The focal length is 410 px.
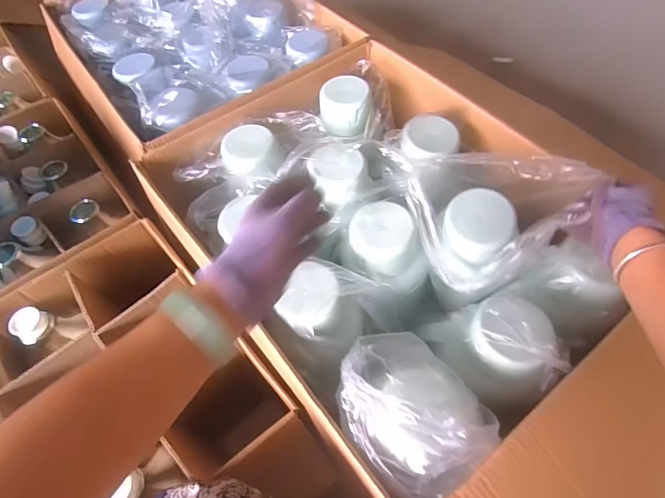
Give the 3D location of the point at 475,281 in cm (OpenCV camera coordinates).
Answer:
(20.1, 4.5, 56.9)

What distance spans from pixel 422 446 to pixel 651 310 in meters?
0.26

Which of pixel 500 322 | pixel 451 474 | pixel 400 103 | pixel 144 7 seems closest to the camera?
pixel 451 474

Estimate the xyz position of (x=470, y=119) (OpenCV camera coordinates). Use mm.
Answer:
(244, -229, 717)

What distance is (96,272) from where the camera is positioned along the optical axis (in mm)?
683

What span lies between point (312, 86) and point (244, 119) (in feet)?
0.49

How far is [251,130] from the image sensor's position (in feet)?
2.31

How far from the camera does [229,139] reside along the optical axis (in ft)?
2.27

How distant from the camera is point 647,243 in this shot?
1.267 ft

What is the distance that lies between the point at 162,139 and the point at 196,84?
166mm

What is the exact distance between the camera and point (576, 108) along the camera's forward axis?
1662 mm

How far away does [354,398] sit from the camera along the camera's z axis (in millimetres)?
446

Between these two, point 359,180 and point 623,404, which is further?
point 359,180

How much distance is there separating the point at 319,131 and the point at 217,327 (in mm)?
533

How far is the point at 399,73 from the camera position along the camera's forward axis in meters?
0.79

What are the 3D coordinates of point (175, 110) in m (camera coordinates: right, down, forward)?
(-0.285, -0.252, 0.736)

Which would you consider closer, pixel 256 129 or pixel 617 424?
pixel 617 424

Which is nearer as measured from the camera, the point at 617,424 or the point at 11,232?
the point at 617,424

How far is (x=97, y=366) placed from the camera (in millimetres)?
254

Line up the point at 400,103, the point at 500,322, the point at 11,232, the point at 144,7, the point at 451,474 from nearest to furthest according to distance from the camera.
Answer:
the point at 451,474
the point at 500,322
the point at 11,232
the point at 400,103
the point at 144,7

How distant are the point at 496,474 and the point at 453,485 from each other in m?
0.05

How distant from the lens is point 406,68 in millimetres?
785
